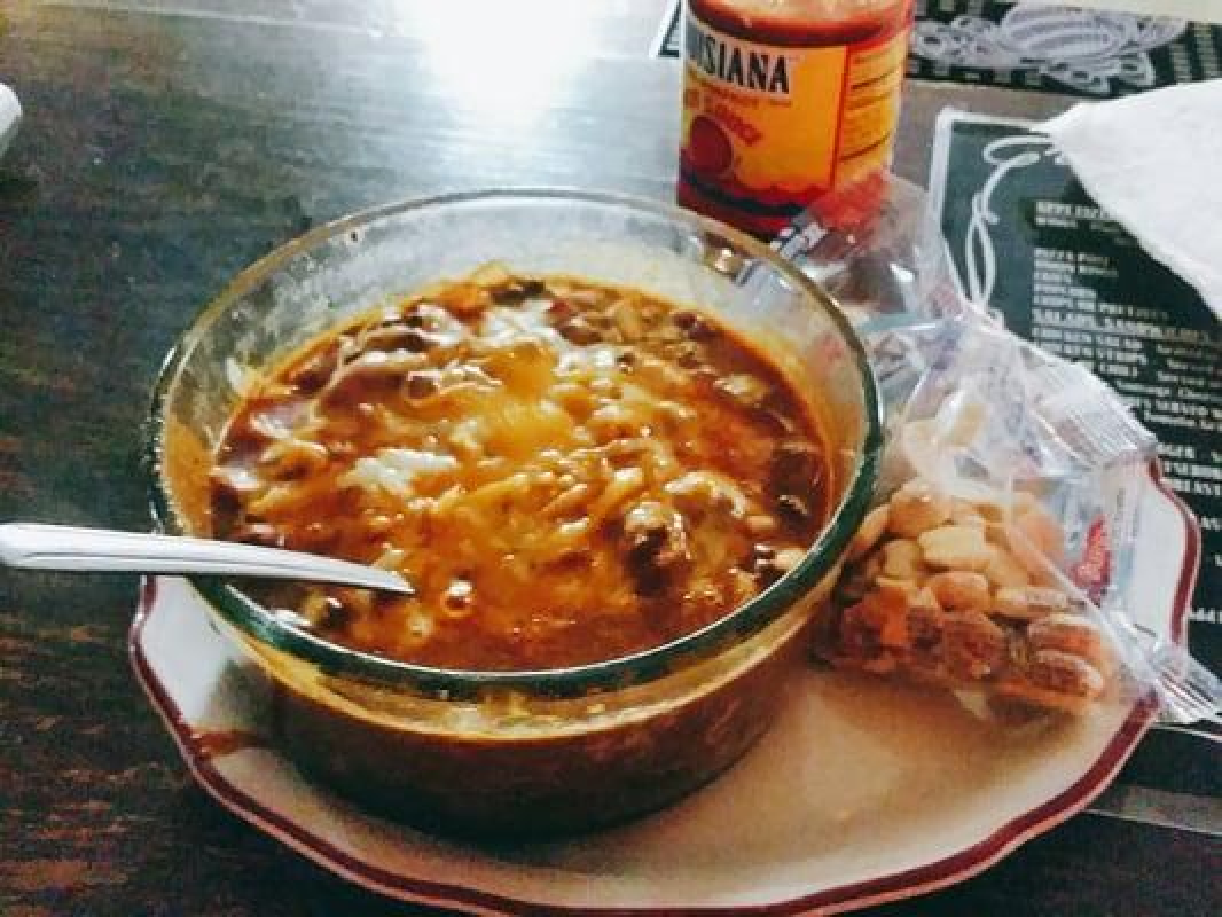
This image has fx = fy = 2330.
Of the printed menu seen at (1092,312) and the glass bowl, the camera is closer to the glass bowl.
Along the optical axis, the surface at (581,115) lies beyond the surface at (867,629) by 214 millimetres.
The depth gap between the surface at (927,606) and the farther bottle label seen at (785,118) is 98 millimetres.
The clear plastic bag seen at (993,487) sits 524 millimetres from the camera.
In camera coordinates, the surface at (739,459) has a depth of 528 millimetres.
